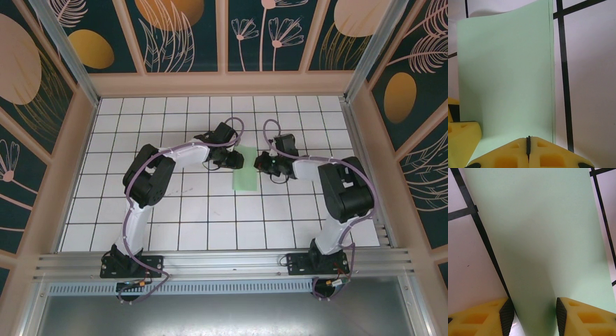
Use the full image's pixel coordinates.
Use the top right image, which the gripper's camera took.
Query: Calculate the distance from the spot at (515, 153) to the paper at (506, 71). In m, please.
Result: around 0.070 m
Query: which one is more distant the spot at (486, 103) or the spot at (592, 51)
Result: the spot at (486, 103)
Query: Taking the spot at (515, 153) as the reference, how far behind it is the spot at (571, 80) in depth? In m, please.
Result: around 0.024 m
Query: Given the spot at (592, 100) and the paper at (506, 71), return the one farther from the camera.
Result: the paper at (506, 71)
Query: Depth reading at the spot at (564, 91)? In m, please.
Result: around 0.098 m
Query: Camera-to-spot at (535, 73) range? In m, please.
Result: around 0.110 m
